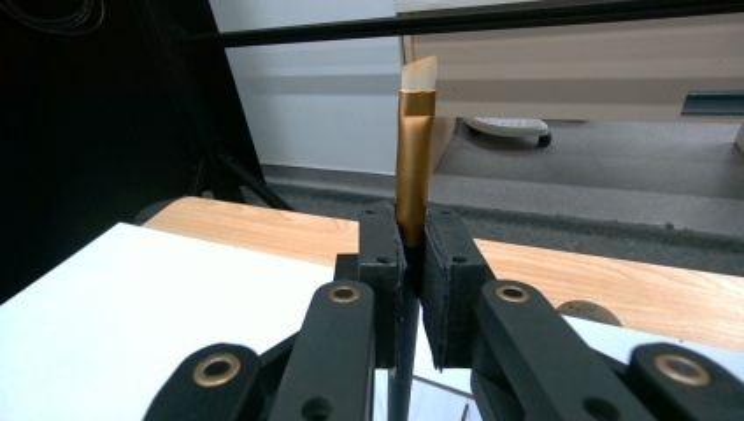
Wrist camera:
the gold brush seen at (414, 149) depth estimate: 9.0 cm
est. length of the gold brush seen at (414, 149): 4.4 cm
